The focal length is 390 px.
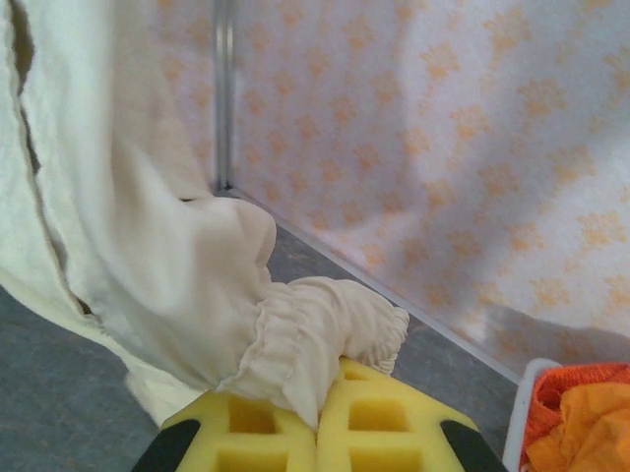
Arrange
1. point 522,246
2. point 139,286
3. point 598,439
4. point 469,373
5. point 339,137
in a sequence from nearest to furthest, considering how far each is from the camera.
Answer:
point 139,286, point 598,439, point 522,246, point 469,373, point 339,137

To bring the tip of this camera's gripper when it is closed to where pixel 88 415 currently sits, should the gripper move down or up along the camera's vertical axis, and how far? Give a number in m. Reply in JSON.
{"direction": "down", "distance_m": 0.201}

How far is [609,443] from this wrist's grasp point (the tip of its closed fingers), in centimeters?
51.0

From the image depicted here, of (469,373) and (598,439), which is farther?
(469,373)

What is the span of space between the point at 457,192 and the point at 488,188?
0.049m

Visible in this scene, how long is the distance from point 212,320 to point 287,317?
0.015 m

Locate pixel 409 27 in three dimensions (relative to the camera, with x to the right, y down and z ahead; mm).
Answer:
(129, -293, 543)

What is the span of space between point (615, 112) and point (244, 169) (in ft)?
2.309

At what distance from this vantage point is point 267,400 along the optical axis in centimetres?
7.1

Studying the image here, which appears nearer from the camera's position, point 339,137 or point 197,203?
point 197,203

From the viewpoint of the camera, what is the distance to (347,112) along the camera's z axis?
668 millimetres

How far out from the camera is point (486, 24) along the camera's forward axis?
1.584 feet

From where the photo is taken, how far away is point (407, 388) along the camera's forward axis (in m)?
0.075

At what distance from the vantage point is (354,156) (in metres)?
0.697

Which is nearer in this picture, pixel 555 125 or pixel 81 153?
pixel 81 153

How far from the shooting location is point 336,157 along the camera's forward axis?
72.6cm

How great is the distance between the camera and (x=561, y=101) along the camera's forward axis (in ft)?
1.531

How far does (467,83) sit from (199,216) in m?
0.548

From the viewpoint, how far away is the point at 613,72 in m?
0.426

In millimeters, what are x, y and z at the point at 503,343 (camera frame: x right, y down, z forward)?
(319, 192, 662)

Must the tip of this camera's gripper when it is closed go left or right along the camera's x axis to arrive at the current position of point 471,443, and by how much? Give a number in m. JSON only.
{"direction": "right", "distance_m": 0.022}

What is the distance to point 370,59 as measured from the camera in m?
0.601

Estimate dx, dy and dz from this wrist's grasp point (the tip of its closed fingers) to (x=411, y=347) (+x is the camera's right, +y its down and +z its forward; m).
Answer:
(0.158, 0.160, 0.560)

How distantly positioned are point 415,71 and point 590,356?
19.75 inches

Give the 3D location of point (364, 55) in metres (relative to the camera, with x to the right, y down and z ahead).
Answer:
(0.072, -0.280, 0.605)

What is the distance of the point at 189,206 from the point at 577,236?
58.4 centimetres

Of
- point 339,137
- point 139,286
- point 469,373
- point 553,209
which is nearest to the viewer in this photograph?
point 139,286
